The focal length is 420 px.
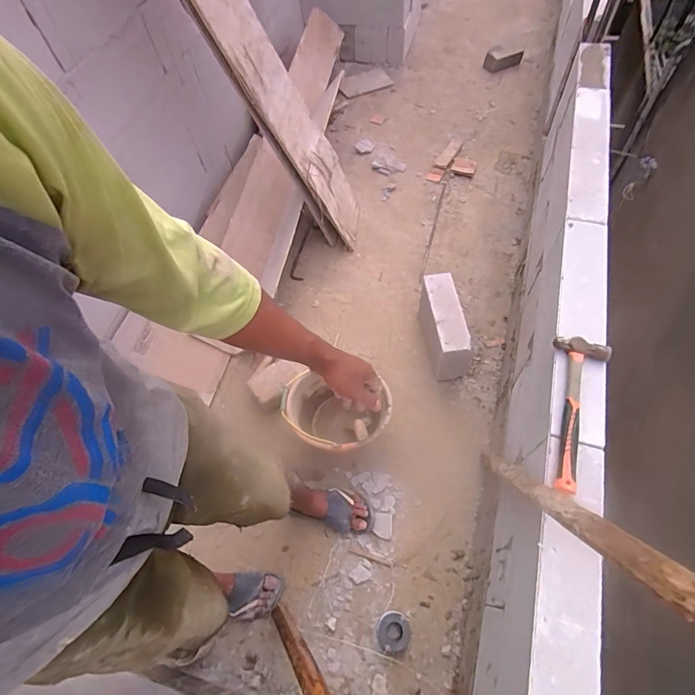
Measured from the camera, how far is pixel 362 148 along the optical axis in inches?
88.44

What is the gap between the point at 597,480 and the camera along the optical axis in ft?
2.672

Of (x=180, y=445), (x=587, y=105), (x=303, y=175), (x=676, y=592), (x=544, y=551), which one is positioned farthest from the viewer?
(x=303, y=175)

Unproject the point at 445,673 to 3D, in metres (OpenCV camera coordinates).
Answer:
(0.259, 0.859, 1.111)

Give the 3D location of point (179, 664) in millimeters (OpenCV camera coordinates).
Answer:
(-443, 835, 1109)

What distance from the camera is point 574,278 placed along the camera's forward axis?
100.1 cm

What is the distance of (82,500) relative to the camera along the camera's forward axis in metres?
0.328

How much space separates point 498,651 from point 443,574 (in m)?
0.352

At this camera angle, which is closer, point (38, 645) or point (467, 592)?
point (38, 645)

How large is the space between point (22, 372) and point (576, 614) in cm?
82.0

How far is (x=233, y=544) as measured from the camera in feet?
4.286

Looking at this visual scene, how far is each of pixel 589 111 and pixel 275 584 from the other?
1710 millimetres

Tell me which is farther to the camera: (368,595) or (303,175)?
(303,175)

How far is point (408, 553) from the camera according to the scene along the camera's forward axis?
4.123 ft

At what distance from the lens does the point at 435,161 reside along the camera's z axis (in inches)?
85.27

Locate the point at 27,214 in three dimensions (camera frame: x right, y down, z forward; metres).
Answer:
(-0.175, -0.073, 0.231)

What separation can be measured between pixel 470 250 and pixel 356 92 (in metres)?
1.389

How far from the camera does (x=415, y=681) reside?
110.4 centimetres

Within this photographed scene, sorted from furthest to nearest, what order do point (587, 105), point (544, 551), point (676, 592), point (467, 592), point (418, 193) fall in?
point (418, 193), point (587, 105), point (467, 592), point (544, 551), point (676, 592)

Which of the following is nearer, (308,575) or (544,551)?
(544,551)

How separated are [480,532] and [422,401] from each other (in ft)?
1.506

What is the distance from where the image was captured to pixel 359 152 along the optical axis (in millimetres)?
2240

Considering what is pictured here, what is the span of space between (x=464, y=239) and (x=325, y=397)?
3.212 ft
